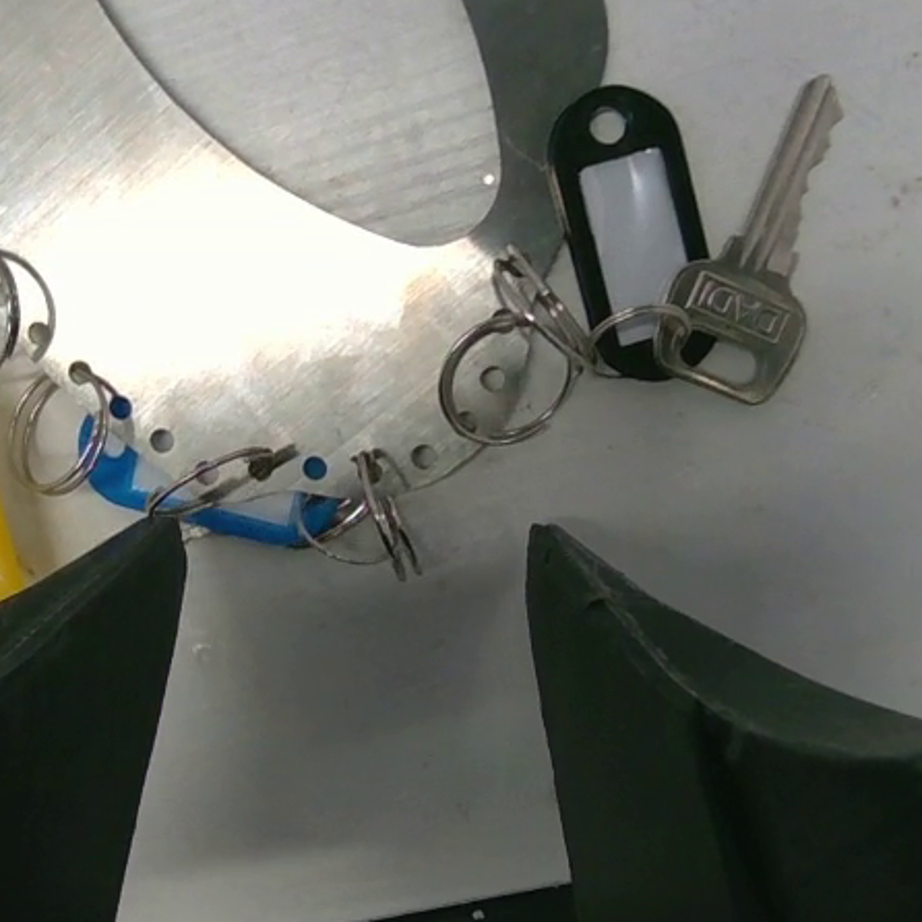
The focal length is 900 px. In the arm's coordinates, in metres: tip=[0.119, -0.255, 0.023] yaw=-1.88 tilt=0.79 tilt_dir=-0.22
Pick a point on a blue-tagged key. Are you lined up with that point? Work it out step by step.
Blue-tagged key: at (255, 519)
Where the gripper would land if lowered straight down: (359, 525)
Gap right in the image ≈ -0.019 m
Gap up in the image ≈ 0.000 m
Image right, in the arm's axes = (cos(yaw), sin(yaw)) = (cos(-1.88), sin(-1.88)) = (-0.304, -0.953)
Image up, in the arm's axes = (-sin(yaw), cos(yaw)) = (0.953, -0.304)
Move = gap right × image right + gap up × image up = -0.019 × (-0.304, -0.953) + 0.000 × (0.953, -0.304) = (0.006, 0.018) m
New position = tip + move = (0.119, -0.255) + (0.006, 0.018) = (0.125, -0.237) m
Distance to move = √(0.006² + 0.018²) = 0.019 m
Lined up (within 0.02 m)? 0.019 < 0.02, so yes
